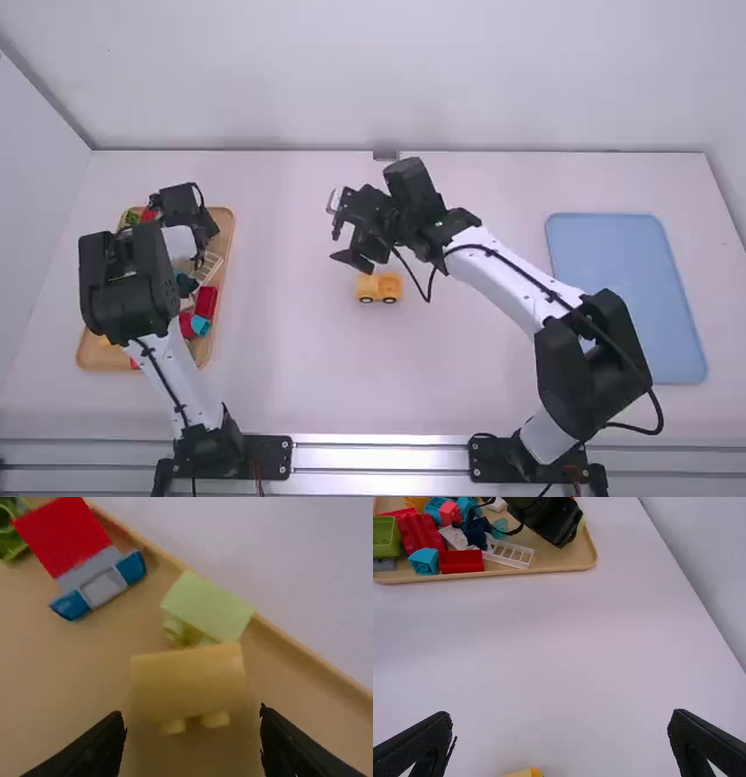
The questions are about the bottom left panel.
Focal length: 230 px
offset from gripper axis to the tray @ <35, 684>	left by 3.0 inches / up by 0.2 inches
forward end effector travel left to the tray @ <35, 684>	0.7 inches
